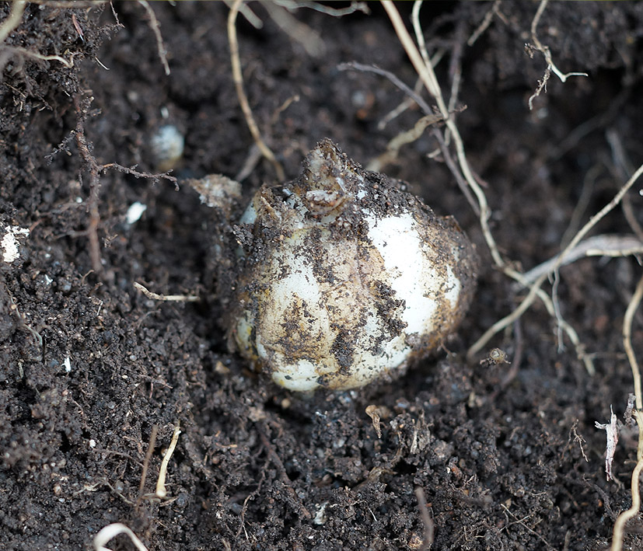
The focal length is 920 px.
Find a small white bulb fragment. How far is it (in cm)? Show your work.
Position in the image: (346, 277)
Edges: (232, 310), (467, 240)
Size in the image = sqrt((467 - 232)**2 + (310 - 240)**2) = 245 px
Real size ~ 2.8 cm
Distance from the camera = focal length * real size / size in the image = 920 * 2.8 / 245 = 10.5 cm
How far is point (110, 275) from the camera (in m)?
0.11
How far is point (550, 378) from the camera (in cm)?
11.9
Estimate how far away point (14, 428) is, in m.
0.10
